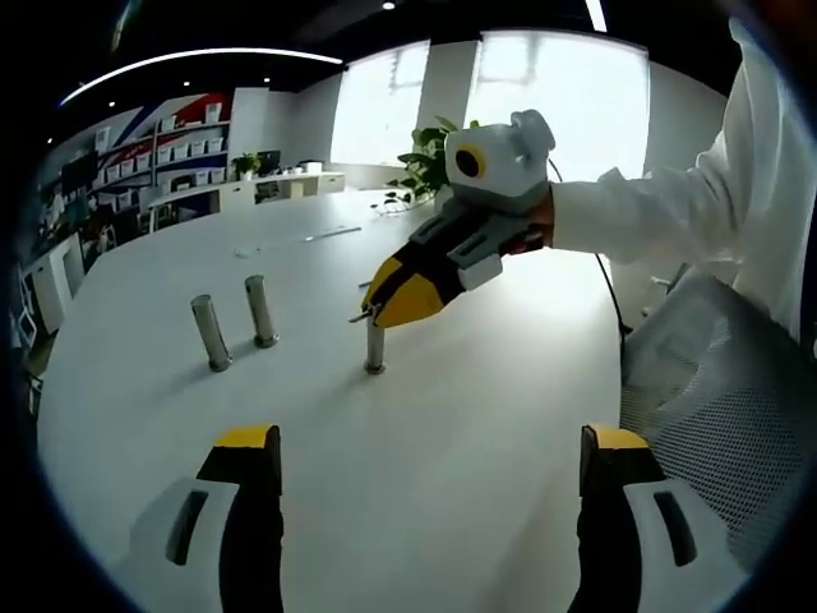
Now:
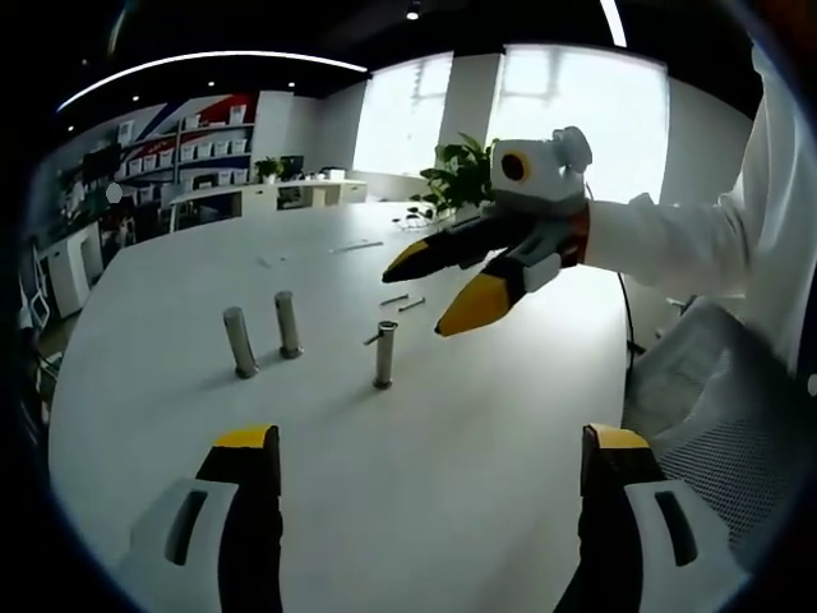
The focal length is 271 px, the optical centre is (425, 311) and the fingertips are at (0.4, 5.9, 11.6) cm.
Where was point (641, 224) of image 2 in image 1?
[610, 201]
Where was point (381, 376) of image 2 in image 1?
[372, 359]
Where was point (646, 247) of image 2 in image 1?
[617, 224]
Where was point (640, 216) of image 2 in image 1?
[609, 193]
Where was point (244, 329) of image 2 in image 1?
[214, 318]
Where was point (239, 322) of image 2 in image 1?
[208, 311]
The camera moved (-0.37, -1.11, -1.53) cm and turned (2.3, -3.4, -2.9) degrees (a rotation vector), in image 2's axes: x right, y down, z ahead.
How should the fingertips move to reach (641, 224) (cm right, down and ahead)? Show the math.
Match in image 1: (610, 201)
Lens distortion: too large to triangulate
Depth ≈ 18.6 cm
Right of the camera ≈ 20.5 cm
Down from the camera ≈ -8.3 cm
Offset = (right, down, depth) − fingertips = (20.5, -8.3, 18.6) − (0.4, 5.9, 11.6) = (20.1, -14.2, 7.0) cm
Between the fingers? no
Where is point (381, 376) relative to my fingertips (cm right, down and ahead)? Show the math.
Match in image 1: (372, 359)
Lens distortion: small
Corrected for the turn = (372, 359) rotated by (-2.3, 3.4, 2.9) degrees = (386, 367)
Parallax in y = 367 − 376 = -9 px, too small to triangulate
Depth ≈ 23.1 cm
Right of the camera ≈ -3.9 cm
Down from the camera ≈ 5.7 cm
Offset = (right, down, depth) − fingertips = (-3.9, 5.7, 23.1) − (0.4, 5.9, 11.6) = (-4.3, -0.2, 11.5) cm
Between the fingers? no
